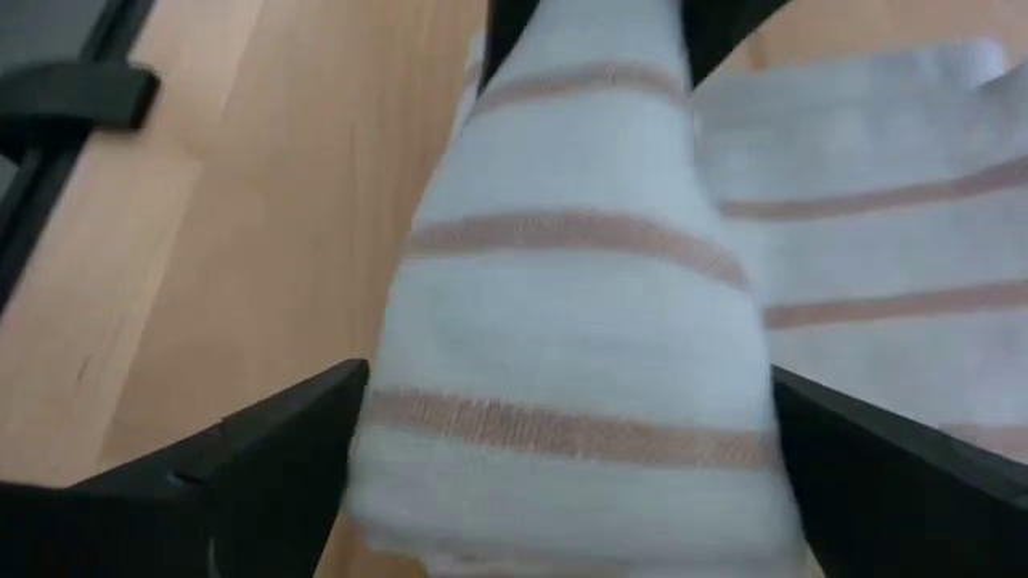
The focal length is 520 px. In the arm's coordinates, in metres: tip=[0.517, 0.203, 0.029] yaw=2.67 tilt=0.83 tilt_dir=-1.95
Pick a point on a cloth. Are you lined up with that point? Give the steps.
Cloth: at (659, 248)
Where the gripper would land if lowered straight down: (566, 379)
Error right in the picture ~ 0.016 m
Error up in the picture ~ 0.010 m
Picture right, in the arm's axes = (cos(yaw), sin(yaw)) = (cos(2.67), sin(2.67)) = (-0.891, 0.454)
Picture up, in the arm's axes = (-sin(yaw), cos(yaw)) = (-0.454, -0.891)
Move = error right * picture right + error up * picture up = 0.016 * (-0.891, 0.454) + 0.010 * (-0.454, -0.891) = (-0.019, -0.002) m
New position = tip + move = (0.517, 0.203) + (-0.019, -0.002) = (0.498, 0.201) m
Length of the move = sqrt((-0.019)**2 + (-0.002)**2) = 0.019 m
Lined up (within 0.02 m)? 0.019 < 0.02, so yes
